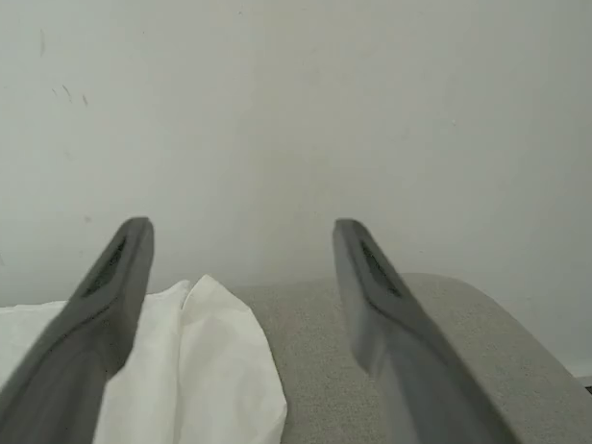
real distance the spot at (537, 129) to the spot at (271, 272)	15.0 inches
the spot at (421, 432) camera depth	2.7 inches
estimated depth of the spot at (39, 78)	19.3 inches
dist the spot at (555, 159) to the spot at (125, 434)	23.1 inches
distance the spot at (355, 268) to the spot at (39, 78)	20.6 inches
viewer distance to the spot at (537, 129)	24.2 inches
